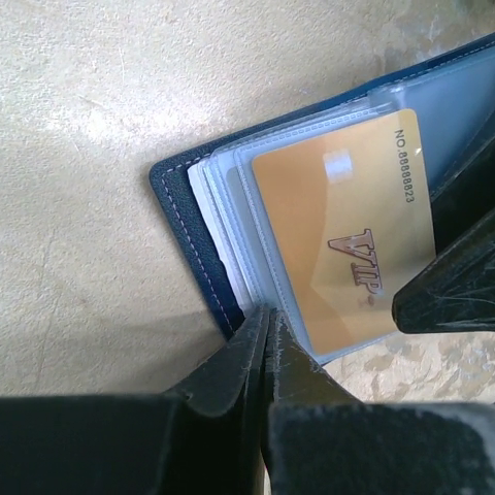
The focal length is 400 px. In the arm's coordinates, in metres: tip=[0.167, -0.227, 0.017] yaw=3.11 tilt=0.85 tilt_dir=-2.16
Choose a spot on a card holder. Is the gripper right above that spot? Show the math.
Card holder: pixel (477, 71)
Going straight down, the gripper lands at: (259, 311)
Gap right in the picture ≈ 0.065 m
Gap up in the picture ≈ 0.089 m
Picture right, in the arm's axes = (cos(yaw), sin(yaw)) = (cos(3.11), sin(3.11)) = (-1.000, 0.032)
Picture up, in the arm's axes = (-sin(yaw), cos(yaw)) = (-0.032, -1.000)
Move = gap right * picture right + gap up * picture up = 0.065 * (-1.000, 0.032) + 0.089 * (-0.032, -1.000) = (-0.068, -0.087) m
Target = tip + move = (0.167, -0.227) + (-0.068, -0.087) = (0.099, -0.314) m
Distance to move = sqrt((-0.068)^2 + (-0.087)^2) = 0.110 m
Lined up (within 0.02 m)? 0.110 >= 0.02, so no
